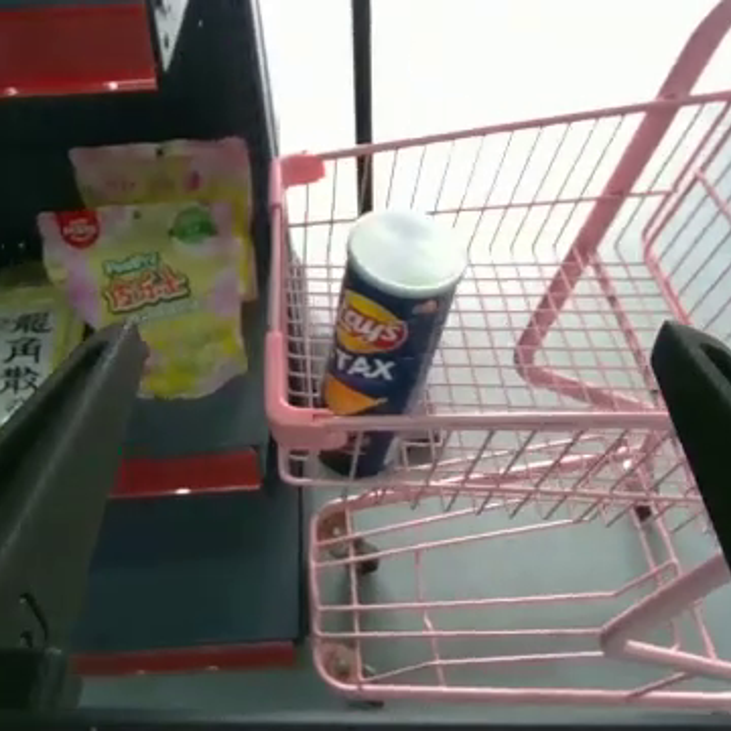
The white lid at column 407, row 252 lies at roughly 372 millimeters from the camera.
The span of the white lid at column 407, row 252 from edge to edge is 65 millimeters.
